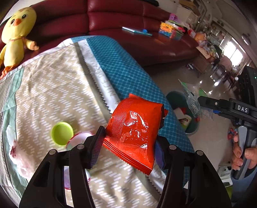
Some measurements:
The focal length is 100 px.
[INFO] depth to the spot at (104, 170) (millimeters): 168
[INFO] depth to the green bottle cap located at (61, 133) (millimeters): 185
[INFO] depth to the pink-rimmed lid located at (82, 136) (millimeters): 180
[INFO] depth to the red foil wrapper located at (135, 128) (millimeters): 90
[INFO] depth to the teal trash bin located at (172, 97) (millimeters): 473
